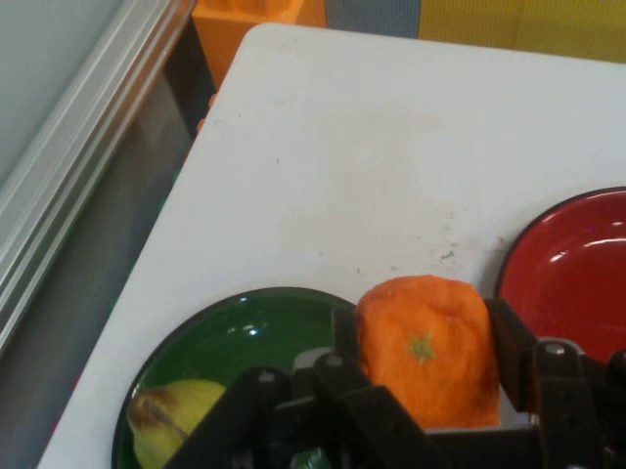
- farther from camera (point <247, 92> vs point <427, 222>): point <247, 92>
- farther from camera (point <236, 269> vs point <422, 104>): point <422, 104>
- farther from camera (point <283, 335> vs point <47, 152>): point <47, 152>
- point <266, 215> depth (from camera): 53.5 cm
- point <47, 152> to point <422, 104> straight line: 39.3 cm
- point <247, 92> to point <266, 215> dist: 15.3 cm
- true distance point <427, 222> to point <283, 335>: 16.2 cm
